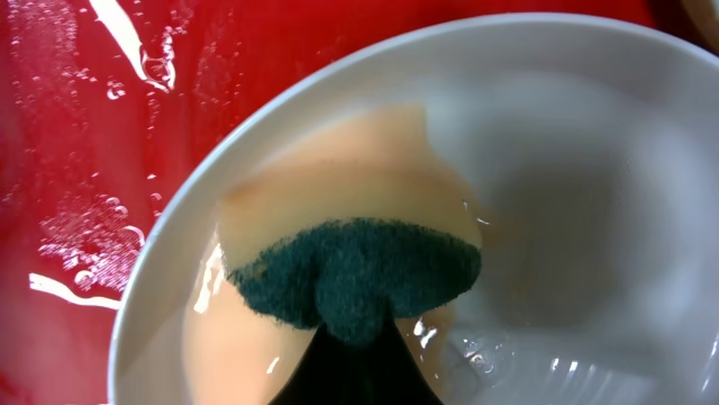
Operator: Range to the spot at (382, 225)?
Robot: 3.3 inches, roughly.
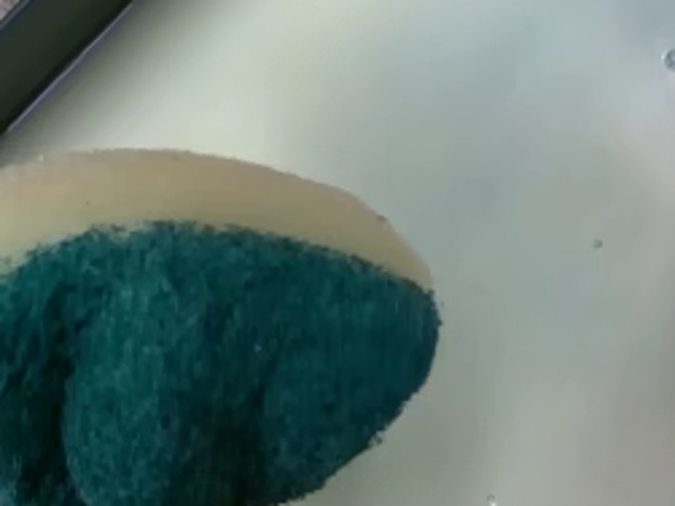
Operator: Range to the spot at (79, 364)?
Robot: 3.0 inches, roughly.
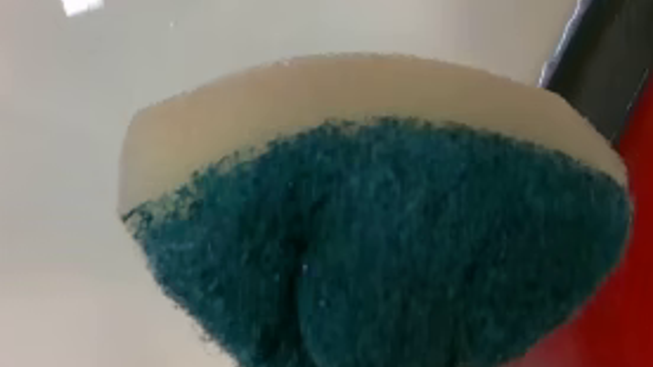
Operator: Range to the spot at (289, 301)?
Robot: 3.3 inches, roughly.
